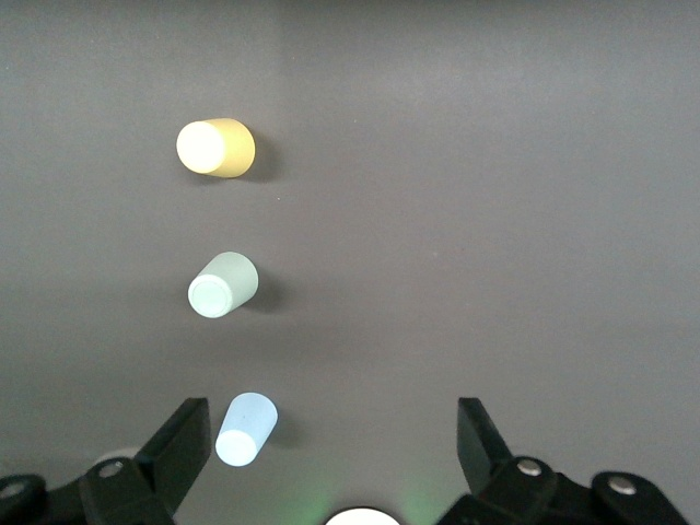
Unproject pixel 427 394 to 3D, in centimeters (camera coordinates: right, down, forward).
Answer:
(11.1, 19.4, 63.1)

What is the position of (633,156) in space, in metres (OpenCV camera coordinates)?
(0.355, -0.135, 0.529)

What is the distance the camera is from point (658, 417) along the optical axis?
62.2 cm

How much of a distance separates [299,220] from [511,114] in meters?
0.30

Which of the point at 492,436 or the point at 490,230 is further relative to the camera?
the point at 490,230

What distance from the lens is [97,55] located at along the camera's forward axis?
0.53 m

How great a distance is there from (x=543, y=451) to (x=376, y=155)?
20.15 inches

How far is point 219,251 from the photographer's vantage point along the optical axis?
58.9cm

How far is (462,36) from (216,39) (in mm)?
300

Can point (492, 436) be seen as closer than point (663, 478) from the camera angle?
Yes

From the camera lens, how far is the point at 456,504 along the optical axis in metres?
0.08

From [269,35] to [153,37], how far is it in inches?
5.74

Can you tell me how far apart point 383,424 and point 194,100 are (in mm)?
532

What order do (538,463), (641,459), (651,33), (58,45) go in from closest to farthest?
(538,463) → (651,33) → (58,45) → (641,459)

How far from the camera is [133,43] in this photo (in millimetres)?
524

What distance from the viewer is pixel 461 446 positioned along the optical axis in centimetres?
14.2

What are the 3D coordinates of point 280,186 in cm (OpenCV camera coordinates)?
(-9.6, -10.3, 56.1)

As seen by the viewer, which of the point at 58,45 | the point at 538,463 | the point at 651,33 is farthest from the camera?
the point at 58,45

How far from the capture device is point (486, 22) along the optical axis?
498 millimetres

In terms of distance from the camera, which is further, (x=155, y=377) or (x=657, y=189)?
(x=155, y=377)

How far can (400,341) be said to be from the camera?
0.61 meters

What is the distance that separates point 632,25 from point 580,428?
54.6 cm

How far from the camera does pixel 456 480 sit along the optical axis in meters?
0.67
